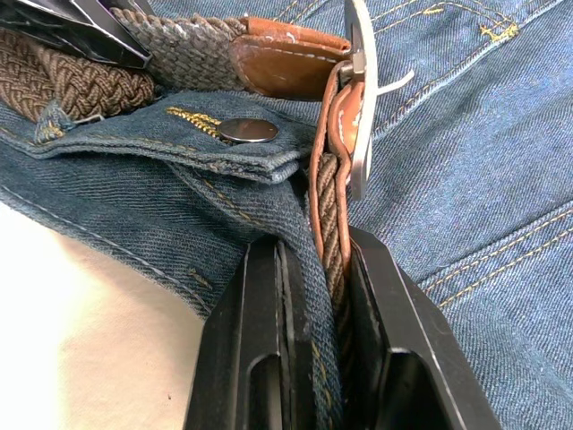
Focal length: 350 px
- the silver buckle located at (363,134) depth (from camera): 8 centimetres
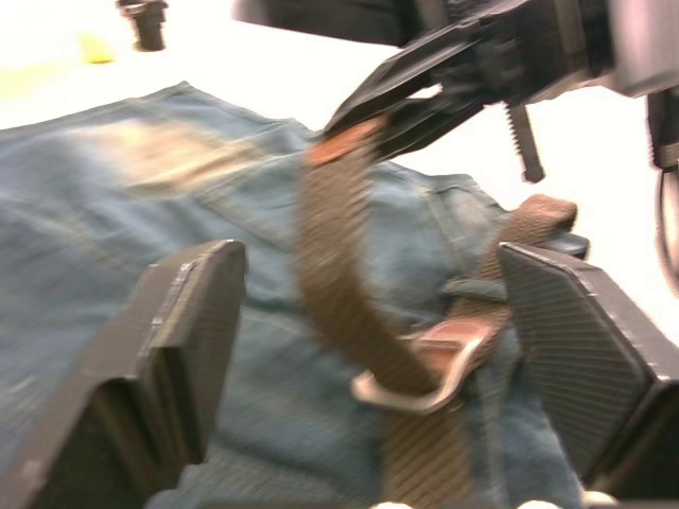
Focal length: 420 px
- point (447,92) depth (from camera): 18 centimetres
